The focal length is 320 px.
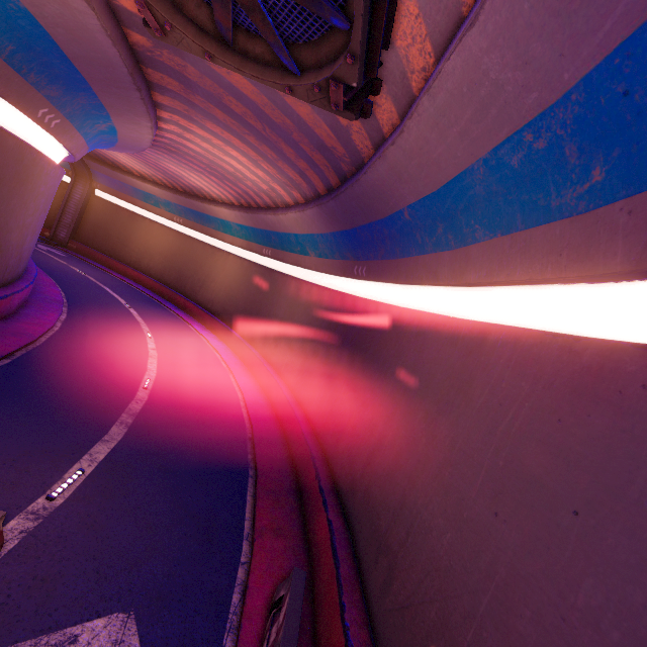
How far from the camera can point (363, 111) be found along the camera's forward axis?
7.59 metres

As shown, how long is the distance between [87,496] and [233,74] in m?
12.5

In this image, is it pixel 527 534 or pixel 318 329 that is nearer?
pixel 527 534

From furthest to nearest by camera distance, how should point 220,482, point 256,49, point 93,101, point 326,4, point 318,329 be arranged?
point 318,329 → point 93,101 → point 220,482 → point 256,49 → point 326,4

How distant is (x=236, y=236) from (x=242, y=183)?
9.96 meters

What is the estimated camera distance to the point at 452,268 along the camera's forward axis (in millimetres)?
8273

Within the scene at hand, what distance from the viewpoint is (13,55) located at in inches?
359

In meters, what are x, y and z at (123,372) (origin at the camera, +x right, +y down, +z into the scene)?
(-9.40, 2.31, 15.23)

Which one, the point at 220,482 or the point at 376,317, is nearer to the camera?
the point at 220,482

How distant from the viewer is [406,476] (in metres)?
7.19

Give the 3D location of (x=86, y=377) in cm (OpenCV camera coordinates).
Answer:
(-980, 223, 1337)

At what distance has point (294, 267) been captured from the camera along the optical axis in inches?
981

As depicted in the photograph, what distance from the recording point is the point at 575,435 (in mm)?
3939

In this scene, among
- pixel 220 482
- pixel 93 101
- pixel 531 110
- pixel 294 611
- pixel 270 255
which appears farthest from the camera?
pixel 270 255

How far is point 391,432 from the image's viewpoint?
875cm

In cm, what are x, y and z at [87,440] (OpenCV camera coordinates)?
(-722, 357, 989)

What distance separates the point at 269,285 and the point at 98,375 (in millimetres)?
14812

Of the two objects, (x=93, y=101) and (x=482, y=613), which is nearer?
(x=482, y=613)

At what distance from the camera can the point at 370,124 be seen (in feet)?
29.2

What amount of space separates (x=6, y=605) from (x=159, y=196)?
39.3 meters

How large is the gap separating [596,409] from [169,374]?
1771 cm

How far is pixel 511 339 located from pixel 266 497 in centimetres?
901

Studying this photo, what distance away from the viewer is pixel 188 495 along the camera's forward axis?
9.46 m
